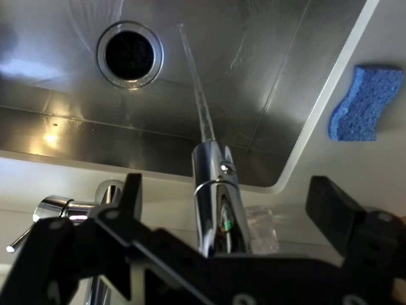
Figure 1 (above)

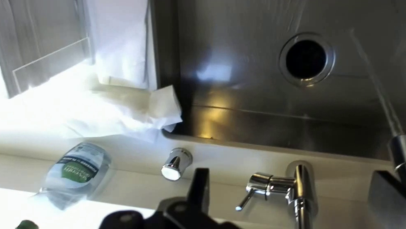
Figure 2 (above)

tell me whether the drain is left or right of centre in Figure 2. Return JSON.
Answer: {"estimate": "right"}
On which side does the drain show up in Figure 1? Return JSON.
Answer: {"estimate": "left"}
